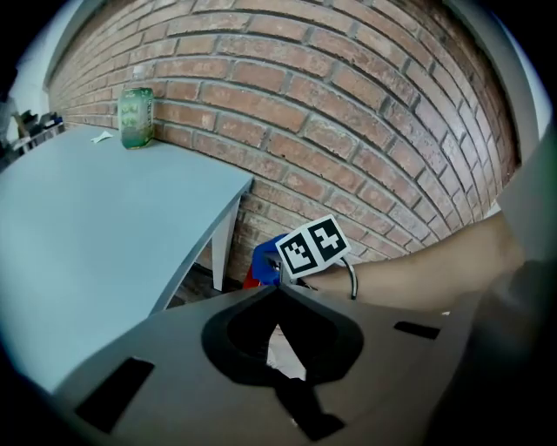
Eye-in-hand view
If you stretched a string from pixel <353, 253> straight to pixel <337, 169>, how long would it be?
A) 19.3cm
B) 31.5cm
B) 31.5cm
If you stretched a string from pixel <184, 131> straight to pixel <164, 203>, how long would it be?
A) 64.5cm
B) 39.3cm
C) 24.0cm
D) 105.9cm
C) 24.0cm
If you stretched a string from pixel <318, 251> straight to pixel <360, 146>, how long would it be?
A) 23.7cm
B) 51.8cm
A) 23.7cm
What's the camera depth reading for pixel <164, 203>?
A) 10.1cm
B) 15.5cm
B) 15.5cm
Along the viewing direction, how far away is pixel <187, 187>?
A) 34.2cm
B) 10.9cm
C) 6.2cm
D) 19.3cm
D) 19.3cm
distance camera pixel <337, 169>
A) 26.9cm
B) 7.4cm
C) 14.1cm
A) 26.9cm
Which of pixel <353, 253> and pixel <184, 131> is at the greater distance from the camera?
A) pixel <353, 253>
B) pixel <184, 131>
A) pixel <353, 253>
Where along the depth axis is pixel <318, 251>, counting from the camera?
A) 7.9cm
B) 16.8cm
B) 16.8cm
